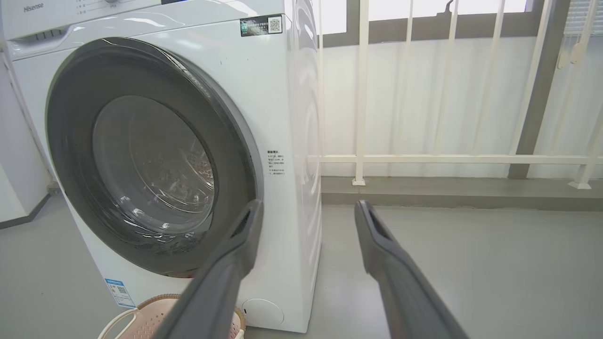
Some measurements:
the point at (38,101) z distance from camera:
456 millimeters
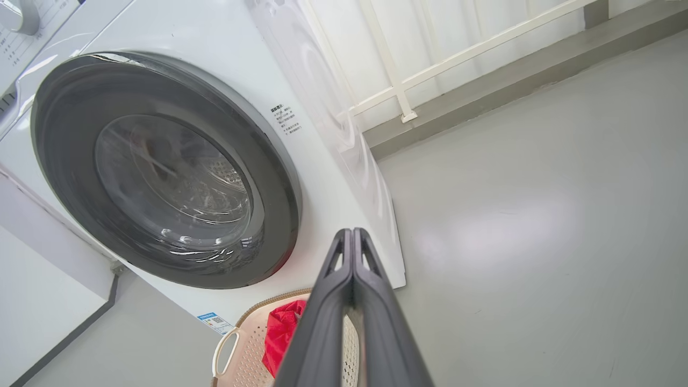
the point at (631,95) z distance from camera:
745 millimeters
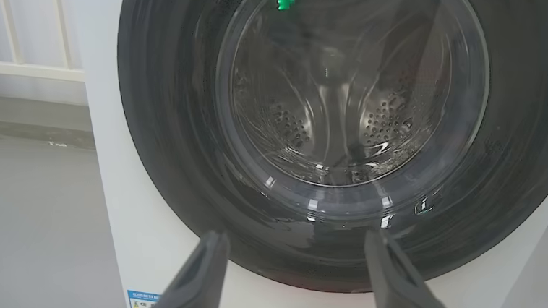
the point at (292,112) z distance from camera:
432 millimeters
